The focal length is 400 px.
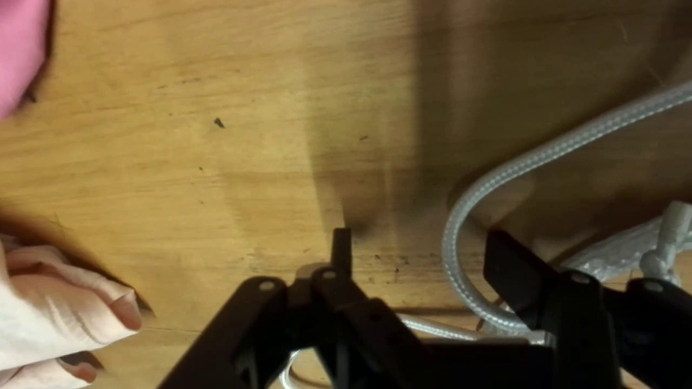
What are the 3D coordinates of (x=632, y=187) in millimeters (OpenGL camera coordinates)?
(99, 3, -138)

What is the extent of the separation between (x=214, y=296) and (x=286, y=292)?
0.14m

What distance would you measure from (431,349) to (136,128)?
0.516 ft

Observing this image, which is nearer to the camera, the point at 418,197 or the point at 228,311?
the point at 228,311

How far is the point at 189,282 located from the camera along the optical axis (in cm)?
23.6

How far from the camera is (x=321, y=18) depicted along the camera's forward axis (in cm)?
13.1

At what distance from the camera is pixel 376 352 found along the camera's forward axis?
8.3cm

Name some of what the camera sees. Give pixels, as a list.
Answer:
- white rope [454,215]

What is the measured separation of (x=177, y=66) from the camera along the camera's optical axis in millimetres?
154

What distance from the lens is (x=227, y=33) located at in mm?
141

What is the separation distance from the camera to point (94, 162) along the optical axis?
19.7 centimetres

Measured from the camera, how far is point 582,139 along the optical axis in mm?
131

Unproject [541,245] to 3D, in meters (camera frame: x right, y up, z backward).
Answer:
(0.079, -0.020, -0.161)

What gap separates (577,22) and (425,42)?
4.3 cm

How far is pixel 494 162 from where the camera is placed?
0.477ft

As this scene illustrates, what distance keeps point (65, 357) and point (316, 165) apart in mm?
300

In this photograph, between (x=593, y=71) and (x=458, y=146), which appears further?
(x=458, y=146)

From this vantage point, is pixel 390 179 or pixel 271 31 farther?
pixel 390 179
